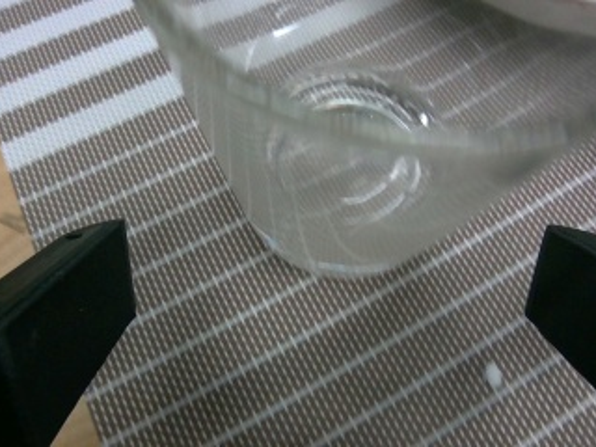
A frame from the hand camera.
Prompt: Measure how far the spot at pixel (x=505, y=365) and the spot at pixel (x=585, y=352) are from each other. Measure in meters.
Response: 0.039m.

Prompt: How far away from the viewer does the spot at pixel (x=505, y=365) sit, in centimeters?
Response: 11.1cm.

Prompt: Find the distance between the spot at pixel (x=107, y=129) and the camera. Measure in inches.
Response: 5.2in.

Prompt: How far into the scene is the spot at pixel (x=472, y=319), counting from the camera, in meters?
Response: 0.115m.

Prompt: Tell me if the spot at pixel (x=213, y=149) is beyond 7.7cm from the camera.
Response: Yes.

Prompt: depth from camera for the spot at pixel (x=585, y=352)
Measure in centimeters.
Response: 7.5cm.

